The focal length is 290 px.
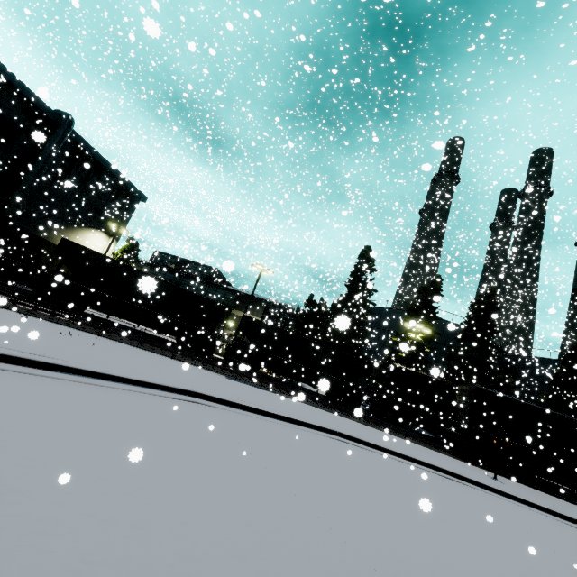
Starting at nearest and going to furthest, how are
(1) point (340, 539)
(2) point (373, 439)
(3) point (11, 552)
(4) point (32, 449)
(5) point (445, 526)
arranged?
1. (3) point (11, 552)
2. (4) point (32, 449)
3. (1) point (340, 539)
4. (5) point (445, 526)
5. (2) point (373, 439)

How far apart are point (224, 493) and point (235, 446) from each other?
233 cm

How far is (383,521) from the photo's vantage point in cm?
583

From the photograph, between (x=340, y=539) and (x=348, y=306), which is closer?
(x=340, y=539)

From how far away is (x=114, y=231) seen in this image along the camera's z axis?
3375 centimetres

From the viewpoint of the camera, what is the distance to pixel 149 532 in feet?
10.6

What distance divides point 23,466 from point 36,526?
1097 millimetres

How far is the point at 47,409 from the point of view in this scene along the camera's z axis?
520 cm

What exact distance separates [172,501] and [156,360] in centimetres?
1037

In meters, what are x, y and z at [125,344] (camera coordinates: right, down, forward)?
(-8.78, 3.04, 15.56)

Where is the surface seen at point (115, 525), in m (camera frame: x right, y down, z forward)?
(-1.90, 2.60, 3.17)

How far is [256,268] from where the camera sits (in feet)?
98.1

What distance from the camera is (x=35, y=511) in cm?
294

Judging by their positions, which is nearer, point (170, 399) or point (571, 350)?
point (170, 399)

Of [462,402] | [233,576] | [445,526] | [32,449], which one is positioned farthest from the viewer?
[462,402]

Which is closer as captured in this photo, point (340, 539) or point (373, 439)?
point (340, 539)

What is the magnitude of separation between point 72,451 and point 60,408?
5.49 ft

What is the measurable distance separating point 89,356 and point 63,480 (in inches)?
315

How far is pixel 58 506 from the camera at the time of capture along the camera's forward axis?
10.3 ft

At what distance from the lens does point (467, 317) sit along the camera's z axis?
3172 centimetres

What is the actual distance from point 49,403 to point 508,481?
21.9 m

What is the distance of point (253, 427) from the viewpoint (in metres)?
9.10

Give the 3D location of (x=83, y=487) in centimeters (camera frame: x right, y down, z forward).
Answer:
(-253, 245, 356)
